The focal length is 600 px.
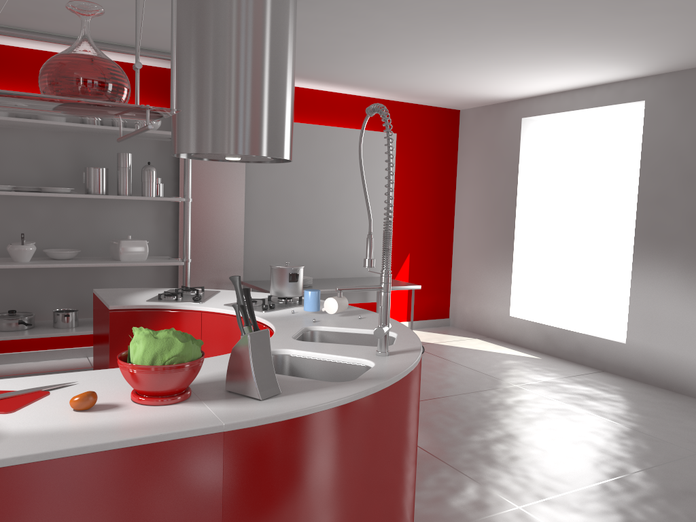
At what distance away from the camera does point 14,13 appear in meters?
3.98

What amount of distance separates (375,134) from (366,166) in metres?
0.35

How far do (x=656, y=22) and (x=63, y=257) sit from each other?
14.4ft

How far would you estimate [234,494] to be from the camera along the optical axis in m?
1.50

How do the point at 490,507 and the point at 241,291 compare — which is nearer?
the point at 241,291

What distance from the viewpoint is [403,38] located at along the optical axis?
13.8ft

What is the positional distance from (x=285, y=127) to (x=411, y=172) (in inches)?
155

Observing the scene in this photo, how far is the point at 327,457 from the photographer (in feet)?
5.49

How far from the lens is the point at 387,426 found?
1904 mm

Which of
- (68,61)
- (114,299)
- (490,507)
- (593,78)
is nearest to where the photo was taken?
(68,61)

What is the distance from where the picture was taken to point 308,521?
64.9 inches

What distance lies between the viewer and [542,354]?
607 centimetres

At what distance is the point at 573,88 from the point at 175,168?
375cm

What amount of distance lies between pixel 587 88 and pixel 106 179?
432 centimetres

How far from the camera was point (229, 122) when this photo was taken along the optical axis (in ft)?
9.65

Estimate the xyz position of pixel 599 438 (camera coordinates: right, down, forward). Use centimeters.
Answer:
(161, 113, 385)

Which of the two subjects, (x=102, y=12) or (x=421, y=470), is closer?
(x=102, y=12)

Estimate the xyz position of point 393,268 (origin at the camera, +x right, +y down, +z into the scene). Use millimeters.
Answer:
(518, 90, 6906)

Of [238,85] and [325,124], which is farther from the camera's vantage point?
[325,124]

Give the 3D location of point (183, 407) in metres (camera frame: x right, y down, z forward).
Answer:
(-0.43, 0.38, 1.57)

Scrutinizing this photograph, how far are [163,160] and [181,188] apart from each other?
0.94 ft

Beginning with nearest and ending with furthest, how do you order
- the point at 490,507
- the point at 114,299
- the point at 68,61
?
1. the point at 68,61
2. the point at 490,507
3. the point at 114,299

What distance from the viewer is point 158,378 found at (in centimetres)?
154
